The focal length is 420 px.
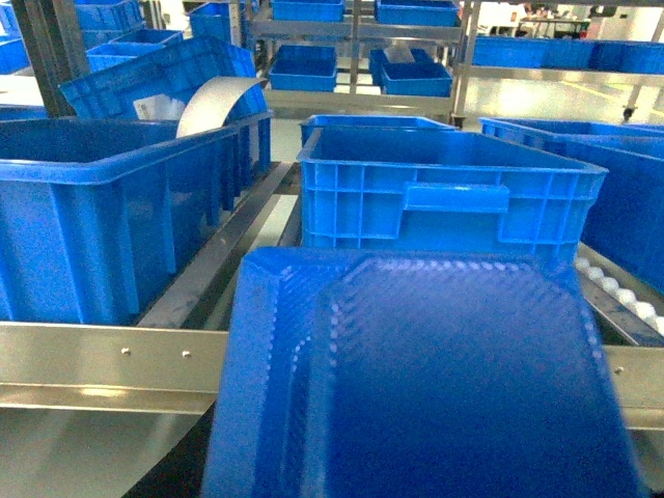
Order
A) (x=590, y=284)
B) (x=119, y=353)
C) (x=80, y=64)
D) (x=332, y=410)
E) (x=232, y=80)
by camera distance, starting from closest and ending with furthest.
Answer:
(x=332, y=410), (x=119, y=353), (x=590, y=284), (x=232, y=80), (x=80, y=64)

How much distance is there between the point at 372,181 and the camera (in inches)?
16.41

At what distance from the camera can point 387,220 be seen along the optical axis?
0.435 m

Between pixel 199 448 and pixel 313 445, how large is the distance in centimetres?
2.8

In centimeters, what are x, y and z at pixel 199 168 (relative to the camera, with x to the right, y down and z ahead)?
(-20.5, -12.9, 59.4)

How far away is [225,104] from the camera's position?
2.379ft

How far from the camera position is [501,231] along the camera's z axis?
1.439 ft

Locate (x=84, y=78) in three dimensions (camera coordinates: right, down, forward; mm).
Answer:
(-490, -342, 781)

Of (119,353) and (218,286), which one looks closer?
(119,353)

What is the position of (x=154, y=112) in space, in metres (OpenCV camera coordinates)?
(-0.373, -0.289, 0.817)

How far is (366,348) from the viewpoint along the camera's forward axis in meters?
0.085

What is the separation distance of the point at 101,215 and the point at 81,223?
0.057ft

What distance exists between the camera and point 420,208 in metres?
0.411

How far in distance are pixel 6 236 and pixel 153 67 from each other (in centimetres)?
54.0

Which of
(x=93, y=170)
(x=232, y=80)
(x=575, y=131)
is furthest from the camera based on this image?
(x=575, y=131)

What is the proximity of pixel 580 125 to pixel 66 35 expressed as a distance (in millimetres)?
1366

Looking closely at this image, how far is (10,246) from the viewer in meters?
0.362

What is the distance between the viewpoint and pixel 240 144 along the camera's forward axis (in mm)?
837

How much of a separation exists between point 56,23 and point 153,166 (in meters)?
0.802

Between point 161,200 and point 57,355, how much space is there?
188 mm

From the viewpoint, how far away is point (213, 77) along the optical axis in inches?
31.94

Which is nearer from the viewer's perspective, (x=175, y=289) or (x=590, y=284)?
(x=175, y=289)

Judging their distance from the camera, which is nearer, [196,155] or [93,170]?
[93,170]
